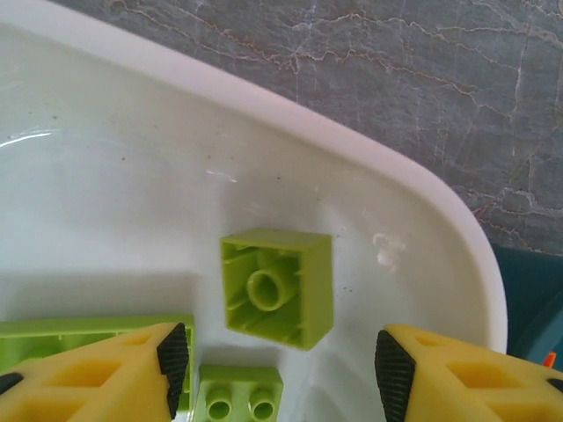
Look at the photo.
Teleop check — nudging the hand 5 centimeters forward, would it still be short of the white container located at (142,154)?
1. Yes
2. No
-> 2.
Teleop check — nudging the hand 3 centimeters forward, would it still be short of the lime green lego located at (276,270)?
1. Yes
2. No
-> 2.
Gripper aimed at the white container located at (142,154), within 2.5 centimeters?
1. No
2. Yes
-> 1.
